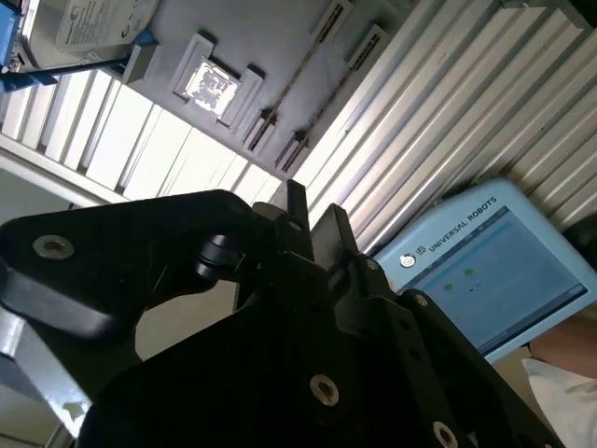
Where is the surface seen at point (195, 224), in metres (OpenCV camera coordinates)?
(-0.027, 0.000, 0.097)

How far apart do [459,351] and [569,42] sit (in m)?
0.345

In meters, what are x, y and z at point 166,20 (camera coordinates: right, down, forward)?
(-0.107, -0.165, 0.296)

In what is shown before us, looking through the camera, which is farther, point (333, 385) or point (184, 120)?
point (184, 120)

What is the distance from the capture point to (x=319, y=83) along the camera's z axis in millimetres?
321

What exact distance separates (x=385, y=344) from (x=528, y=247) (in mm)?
369

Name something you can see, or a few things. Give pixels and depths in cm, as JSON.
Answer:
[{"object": "white sleeve", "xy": [560, 387], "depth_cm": 62.1}, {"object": "pale blue teach pendant", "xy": [486, 270], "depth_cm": 39.7}]

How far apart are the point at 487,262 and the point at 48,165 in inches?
18.30

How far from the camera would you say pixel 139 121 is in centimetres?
34.6

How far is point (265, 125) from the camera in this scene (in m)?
0.325

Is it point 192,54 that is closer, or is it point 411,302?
point 411,302

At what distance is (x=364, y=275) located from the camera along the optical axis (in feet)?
0.372

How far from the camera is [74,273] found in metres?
0.069

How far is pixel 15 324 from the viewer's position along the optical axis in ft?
0.216

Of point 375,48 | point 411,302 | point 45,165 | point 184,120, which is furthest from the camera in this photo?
point 45,165

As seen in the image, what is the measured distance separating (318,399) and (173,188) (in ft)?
1.156

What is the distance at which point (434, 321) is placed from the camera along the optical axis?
0.106 m

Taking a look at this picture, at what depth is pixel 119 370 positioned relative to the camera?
0.066 m
